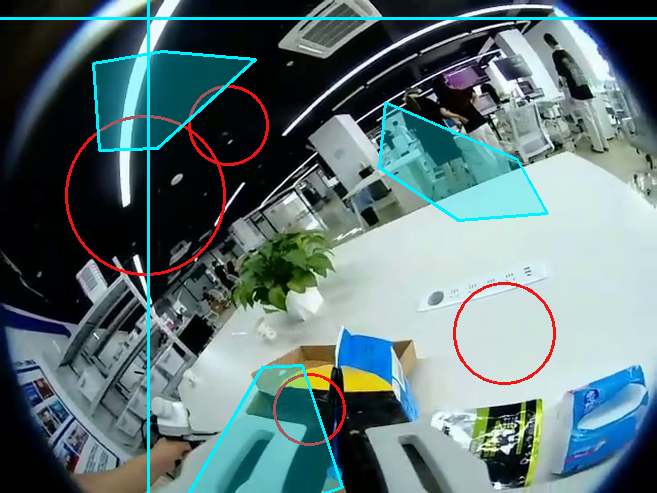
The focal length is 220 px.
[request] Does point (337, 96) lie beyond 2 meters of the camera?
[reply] Yep.
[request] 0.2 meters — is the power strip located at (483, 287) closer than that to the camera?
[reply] Nope.
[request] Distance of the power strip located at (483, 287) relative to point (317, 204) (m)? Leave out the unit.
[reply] 5.80
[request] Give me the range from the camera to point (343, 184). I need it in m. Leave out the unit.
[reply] 5.34
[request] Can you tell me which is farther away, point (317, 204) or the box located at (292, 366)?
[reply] point (317, 204)
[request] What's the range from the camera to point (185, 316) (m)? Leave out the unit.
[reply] 4.80
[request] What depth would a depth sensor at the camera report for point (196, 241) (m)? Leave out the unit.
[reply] 5.19
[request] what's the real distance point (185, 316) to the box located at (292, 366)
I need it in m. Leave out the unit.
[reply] 6.06
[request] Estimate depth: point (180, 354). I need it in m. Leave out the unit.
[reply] 1.74
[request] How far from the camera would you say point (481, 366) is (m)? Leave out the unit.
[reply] 0.25
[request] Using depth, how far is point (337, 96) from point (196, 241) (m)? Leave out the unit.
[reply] 5.32
